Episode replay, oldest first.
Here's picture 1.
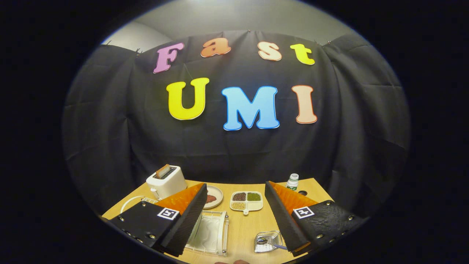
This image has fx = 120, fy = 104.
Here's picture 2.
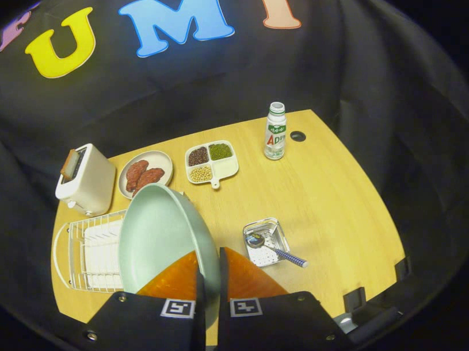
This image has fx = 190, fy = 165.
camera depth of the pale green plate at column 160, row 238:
20.1 cm.
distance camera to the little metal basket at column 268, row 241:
37.1 cm.
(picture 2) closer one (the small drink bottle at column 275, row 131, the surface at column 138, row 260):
The surface at column 138, row 260.
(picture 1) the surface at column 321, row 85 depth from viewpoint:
61.7 cm.
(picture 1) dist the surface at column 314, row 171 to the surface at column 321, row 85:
72.8 cm.
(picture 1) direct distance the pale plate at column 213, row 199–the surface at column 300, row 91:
86.4 cm.
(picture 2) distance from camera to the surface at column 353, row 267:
32.0 cm.
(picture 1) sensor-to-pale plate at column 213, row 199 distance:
49.4 cm.
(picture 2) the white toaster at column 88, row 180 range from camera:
41.0 cm.
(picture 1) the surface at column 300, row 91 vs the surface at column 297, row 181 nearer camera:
The surface at column 297, row 181.
